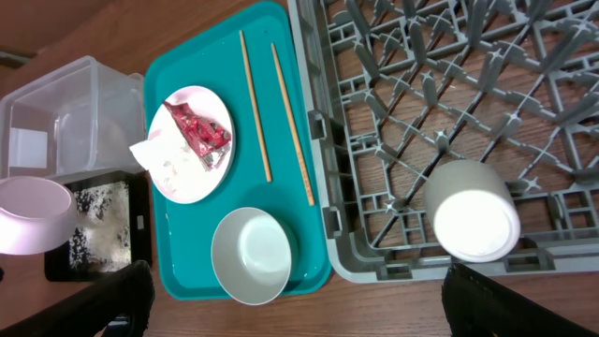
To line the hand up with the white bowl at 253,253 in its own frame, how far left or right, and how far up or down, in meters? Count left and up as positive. 0.063, -0.215
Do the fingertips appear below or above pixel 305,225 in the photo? below
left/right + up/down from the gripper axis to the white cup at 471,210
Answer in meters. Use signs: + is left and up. -0.118, -0.040
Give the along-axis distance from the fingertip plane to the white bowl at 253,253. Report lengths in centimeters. 26.5
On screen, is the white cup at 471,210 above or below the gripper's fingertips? above
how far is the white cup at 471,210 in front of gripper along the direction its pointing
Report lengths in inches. 4.1
